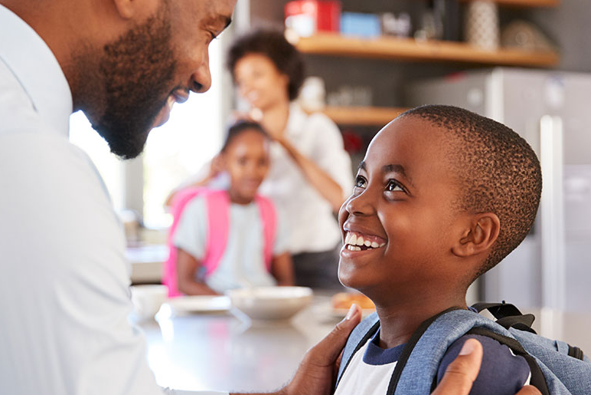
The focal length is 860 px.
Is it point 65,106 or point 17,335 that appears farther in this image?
point 65,106

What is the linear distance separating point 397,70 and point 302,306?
359 centimetres

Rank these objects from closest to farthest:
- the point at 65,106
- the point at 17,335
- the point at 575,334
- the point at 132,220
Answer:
1. the point at 17,335
2. the point at 65,106
3. the point at 575,334
4. the point at 132,220

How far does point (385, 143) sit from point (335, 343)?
0.27 m

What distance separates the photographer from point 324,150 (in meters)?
3.44

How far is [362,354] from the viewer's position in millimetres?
1069

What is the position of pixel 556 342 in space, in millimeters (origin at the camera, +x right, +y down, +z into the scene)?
(316, 176, 1047)

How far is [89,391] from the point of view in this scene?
2.24ft

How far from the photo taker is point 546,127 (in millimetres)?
5003

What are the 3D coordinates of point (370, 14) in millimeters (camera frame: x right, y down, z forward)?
(440, -1077, 5164)

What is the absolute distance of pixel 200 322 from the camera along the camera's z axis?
201 cm

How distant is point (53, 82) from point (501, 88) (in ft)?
13.6

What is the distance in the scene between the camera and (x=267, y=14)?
15.6ft

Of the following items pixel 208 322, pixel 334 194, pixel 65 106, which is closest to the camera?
pixel 65 106

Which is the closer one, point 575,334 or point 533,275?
point 575,334

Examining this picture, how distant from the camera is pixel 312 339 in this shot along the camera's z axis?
176 centimetres

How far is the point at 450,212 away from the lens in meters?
1.01

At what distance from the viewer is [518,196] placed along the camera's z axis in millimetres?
1046

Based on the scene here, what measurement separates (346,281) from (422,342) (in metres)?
0.12

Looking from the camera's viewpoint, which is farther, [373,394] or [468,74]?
[468,74]

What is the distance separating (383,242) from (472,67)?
475cm

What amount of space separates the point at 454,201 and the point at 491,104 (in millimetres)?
3900

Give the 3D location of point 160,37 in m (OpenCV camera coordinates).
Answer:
(-0.14, -0.17, 0.93)
